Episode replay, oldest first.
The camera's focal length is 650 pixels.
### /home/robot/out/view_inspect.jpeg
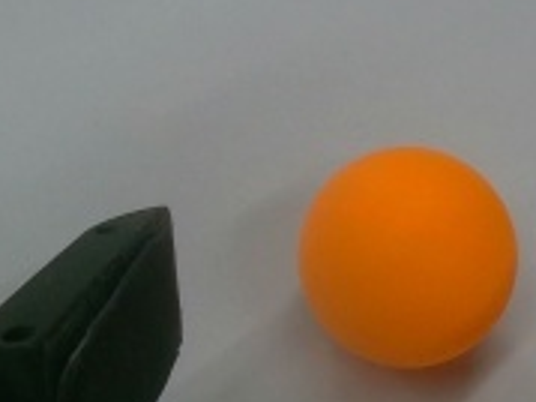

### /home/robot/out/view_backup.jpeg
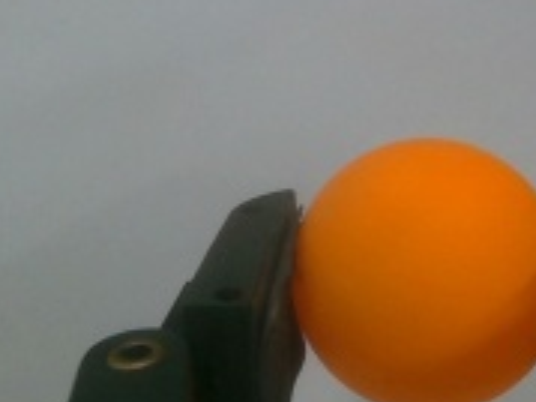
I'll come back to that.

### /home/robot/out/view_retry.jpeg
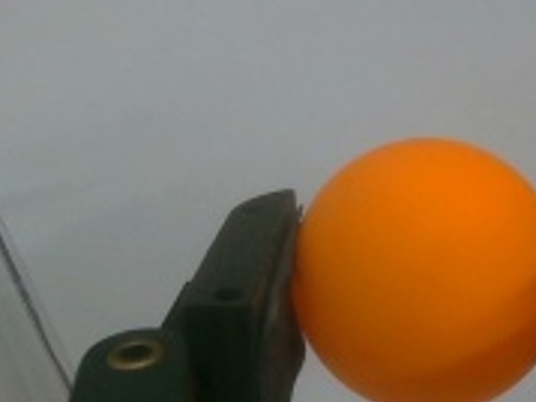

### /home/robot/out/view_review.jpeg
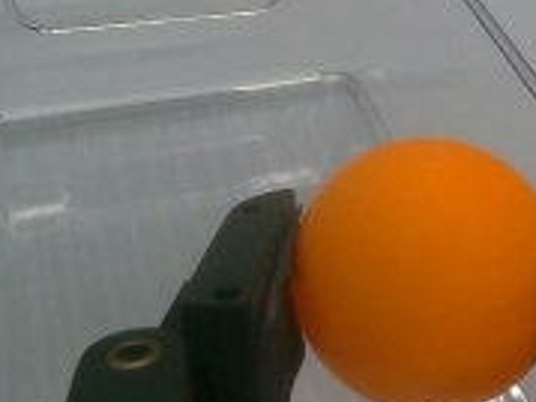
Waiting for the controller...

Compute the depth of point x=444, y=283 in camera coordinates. I'd estimate 0.073 m.
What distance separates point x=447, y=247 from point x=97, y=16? About 0.241 m, straight-line.
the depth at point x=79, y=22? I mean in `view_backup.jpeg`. That's 0.254 m.
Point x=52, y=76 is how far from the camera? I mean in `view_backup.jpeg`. Roughly 0.237 m.
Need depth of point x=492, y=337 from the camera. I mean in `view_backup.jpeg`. It's 0.074 m away.
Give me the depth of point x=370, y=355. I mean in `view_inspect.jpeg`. The camera is 0.114 m from point x=370, y=355.
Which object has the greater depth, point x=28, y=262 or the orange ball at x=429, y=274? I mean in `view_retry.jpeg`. Point x=28, y=262, by depth.
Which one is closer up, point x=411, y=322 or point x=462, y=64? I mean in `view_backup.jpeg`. Point x=411, y=322 is nearer the lens.
